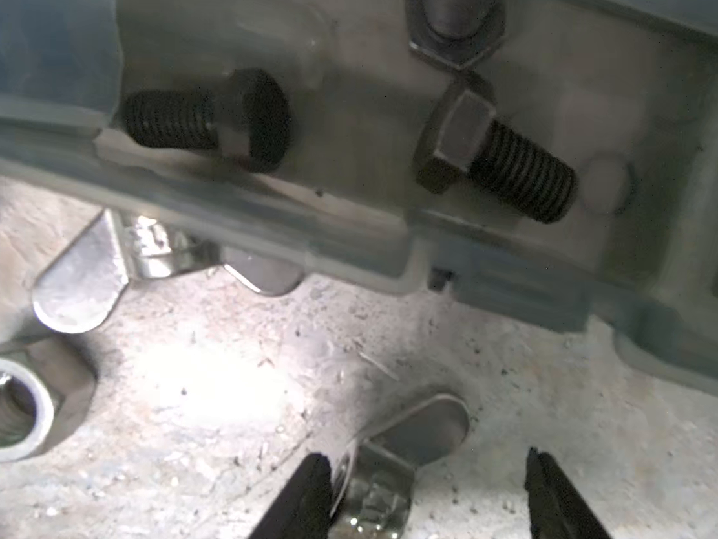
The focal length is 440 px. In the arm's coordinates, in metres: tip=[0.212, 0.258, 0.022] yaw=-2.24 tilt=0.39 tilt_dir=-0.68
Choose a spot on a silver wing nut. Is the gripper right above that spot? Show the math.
Silver wing nut: pixel (379, 492)
Going straight down, the gripper lands at: (419, 444)
Offset right in the picture ~ -0.009 m
Offset up in the picture ~ -0.006 m
Picture right, in the arm's axes = (cos(yaw), sin(yaw)) = (cos(-2.24), sin(-2.24)) = (-0.620, -0.784)
Picture up, in the arm's axes = (-sin(yaw), cos(yaw)) = (0.784, -0.620)
Move = offset right * picture right + offset up * picture up = -0.009 * (-0.620, -0.784) + (-0.006) * (0.784, -0.620) = (0.001, 0.011) m
Target = tip + move = (0.212, 0.258) + (0.001, 0.011) = (0.213, 0.269) m
Length of the move = sqrt(0.001**2 + 0.011**2) = 0.011 m
Lined up (within 0.02 m)? 0.011 < 0.02, so yes
